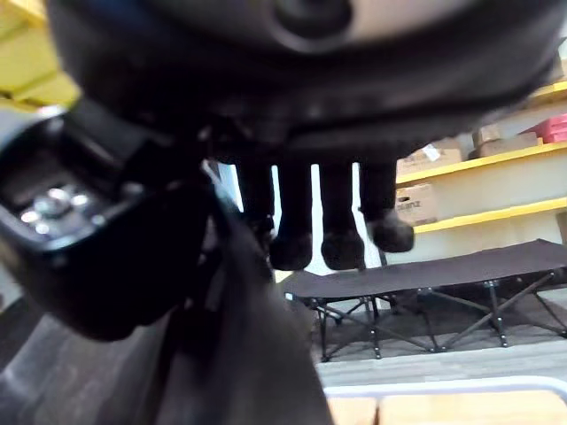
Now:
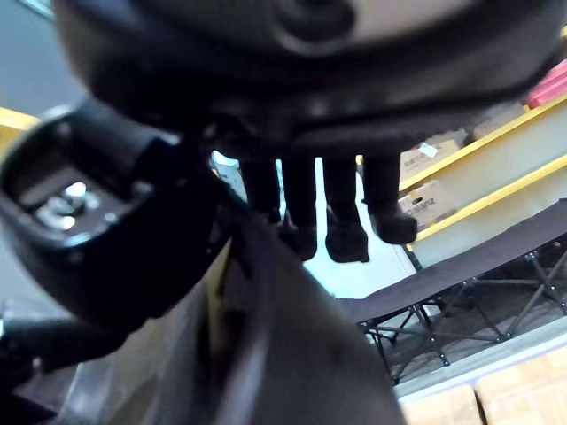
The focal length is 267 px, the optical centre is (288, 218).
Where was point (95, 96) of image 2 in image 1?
on the gripper
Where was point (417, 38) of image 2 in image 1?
on the gripper
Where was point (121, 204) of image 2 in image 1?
moved
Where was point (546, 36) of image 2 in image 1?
on the gripper
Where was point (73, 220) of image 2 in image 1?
moved
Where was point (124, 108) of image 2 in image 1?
on the gripper
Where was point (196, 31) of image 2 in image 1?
on the gripper
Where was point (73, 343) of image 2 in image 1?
out of view
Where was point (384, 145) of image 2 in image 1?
on the gripper
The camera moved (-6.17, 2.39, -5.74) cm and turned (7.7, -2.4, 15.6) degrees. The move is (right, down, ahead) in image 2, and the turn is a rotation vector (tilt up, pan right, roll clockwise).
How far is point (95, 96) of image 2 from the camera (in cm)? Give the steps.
Same point in image 1: it moves with the camera, so can't triangulate
Estimated depth: about 5.6 cm
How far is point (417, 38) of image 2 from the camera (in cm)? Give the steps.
Same point in image 1: it moves with the camera, so can't triangulate
Estimated depth: about 4.6 cm
